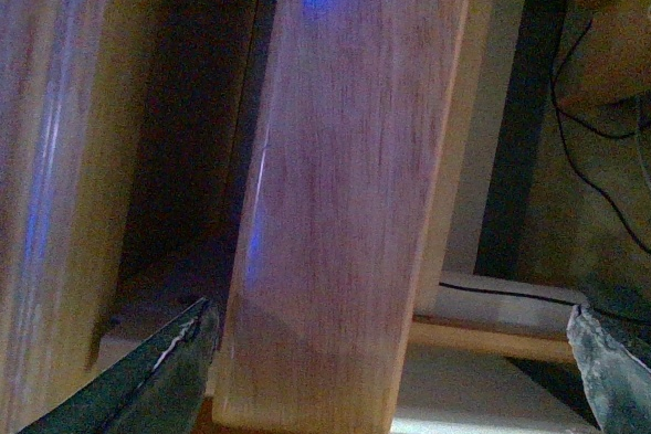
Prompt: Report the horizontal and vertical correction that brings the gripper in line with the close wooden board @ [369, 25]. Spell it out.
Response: one centimetre to the left / six centimetres up

